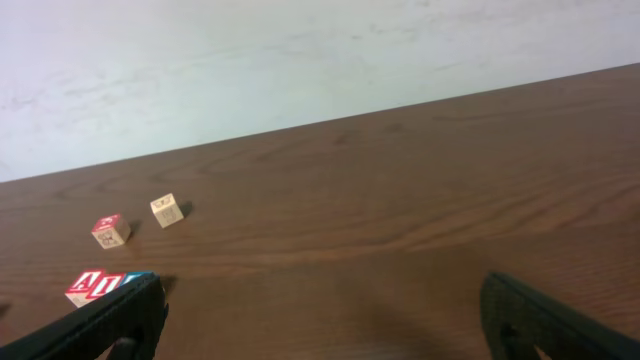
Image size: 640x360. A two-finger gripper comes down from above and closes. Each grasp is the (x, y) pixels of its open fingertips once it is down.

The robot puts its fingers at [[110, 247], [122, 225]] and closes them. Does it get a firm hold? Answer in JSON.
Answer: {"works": true}

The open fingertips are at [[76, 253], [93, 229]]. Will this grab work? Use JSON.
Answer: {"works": false, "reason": "misses"}

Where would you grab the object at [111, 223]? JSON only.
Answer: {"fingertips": [[93, 242], [134, 233]]}

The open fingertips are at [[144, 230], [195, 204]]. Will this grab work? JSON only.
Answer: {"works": true}

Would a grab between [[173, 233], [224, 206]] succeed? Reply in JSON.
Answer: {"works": false, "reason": "misses"}

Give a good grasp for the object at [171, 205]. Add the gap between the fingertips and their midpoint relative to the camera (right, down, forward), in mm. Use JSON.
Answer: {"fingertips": [[152, 224], [188, 206]], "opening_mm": 51, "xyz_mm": [-202, 51, 446]}

